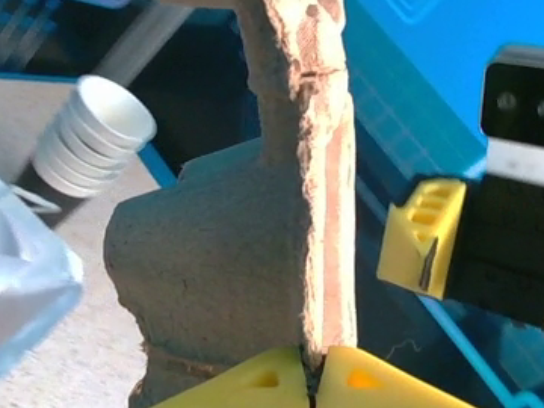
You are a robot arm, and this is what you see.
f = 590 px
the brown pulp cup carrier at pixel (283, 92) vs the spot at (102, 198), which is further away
the spot at (102, 198)
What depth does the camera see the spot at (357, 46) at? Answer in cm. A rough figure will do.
83 centimeters
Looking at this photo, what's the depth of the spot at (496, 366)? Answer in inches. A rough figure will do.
32 inches
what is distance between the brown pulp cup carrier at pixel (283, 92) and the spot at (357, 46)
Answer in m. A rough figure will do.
0.78 meters
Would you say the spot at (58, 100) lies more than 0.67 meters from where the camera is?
yes
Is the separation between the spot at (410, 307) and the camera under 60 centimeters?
no
